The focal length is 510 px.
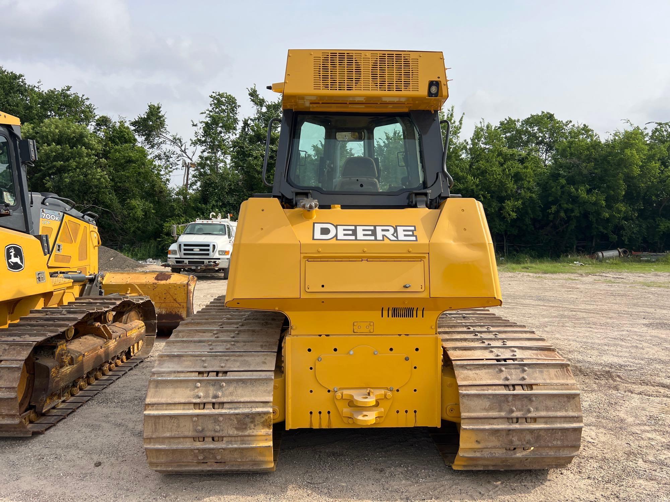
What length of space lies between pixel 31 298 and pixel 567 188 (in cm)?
2830

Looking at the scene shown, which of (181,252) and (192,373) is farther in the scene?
(181,252)

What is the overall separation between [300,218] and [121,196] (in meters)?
30.3

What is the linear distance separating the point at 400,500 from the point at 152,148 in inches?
1492

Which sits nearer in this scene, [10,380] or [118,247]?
[10,380]

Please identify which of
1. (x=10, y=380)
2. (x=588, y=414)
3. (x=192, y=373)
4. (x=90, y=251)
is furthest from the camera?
(x=90, y=251)

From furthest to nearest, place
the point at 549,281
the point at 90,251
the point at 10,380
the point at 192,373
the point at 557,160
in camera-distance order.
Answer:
1. the point at 557,160
2. the point at 549,281
3. the point at 90,251
4. the point at 10,380
5. the point at 192,373

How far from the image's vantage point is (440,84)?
398 cm

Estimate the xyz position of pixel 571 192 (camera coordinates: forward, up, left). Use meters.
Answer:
(27.92, 3.24, -13.03)

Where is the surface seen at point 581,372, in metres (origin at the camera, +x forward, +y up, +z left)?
(6.57, -1.58, -3.19)

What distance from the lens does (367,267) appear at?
344 centimetres

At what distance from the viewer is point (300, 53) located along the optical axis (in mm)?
3949

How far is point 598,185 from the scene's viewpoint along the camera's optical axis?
92.9ft

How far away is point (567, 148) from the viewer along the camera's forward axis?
2939 cm

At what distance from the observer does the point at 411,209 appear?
12.4ft

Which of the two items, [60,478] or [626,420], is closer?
[60,478]

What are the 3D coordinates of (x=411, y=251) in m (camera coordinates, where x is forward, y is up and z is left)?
(3.44, 0.00, -0.52)

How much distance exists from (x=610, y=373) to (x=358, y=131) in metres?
4.76

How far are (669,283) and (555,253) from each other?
42.2 ft

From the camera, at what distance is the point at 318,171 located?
432cm

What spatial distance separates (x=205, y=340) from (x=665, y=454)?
3760 millimetres

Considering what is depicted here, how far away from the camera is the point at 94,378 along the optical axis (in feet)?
20.2

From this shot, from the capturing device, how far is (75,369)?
17.5 feet
